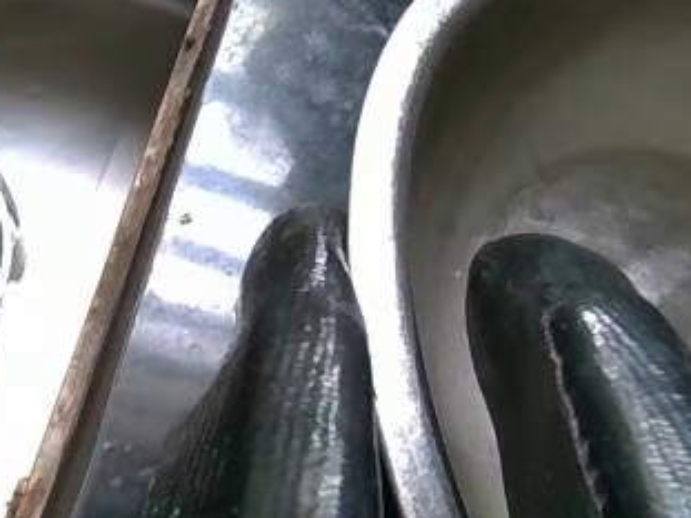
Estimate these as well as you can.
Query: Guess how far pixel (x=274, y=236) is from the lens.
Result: About 10.1cm.
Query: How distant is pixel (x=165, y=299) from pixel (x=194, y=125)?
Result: About 3.2cm.
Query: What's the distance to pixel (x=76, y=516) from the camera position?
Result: About 8.9cm.
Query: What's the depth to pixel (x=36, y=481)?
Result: About 9.3cm.
